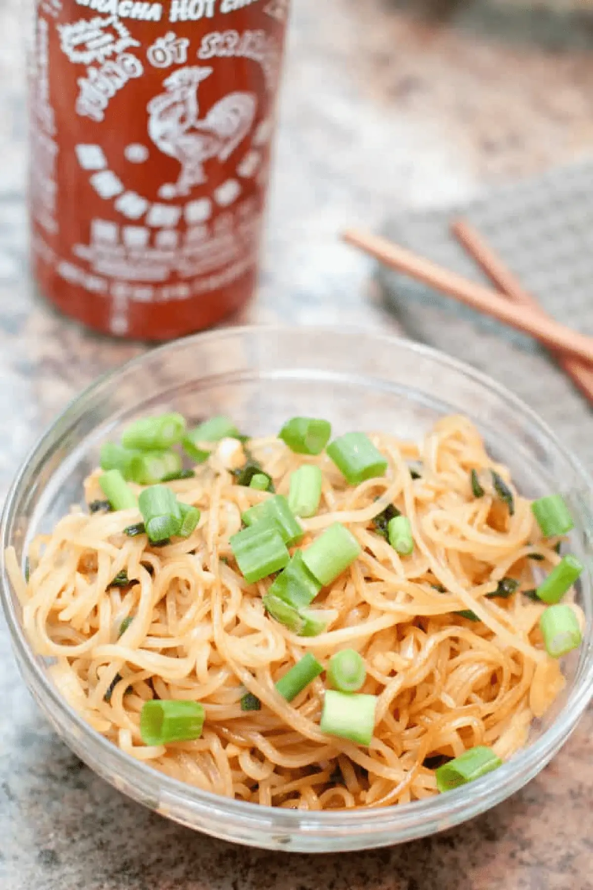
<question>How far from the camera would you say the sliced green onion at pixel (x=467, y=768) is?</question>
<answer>Looks like 14.6 inches.</answer>
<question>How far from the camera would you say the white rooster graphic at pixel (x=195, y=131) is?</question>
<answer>Looks like 17.3 inches.</answer>
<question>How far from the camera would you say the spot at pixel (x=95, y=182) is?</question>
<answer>Looks like 17.8 inches.</answer>
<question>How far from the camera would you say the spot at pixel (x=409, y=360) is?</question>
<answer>Looks like 18.4 inches.</answer>
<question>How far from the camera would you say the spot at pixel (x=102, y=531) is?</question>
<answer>Looks like 15.9 inches.</answer>
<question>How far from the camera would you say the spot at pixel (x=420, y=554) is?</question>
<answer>Looks like 15.9 inches.</answer>
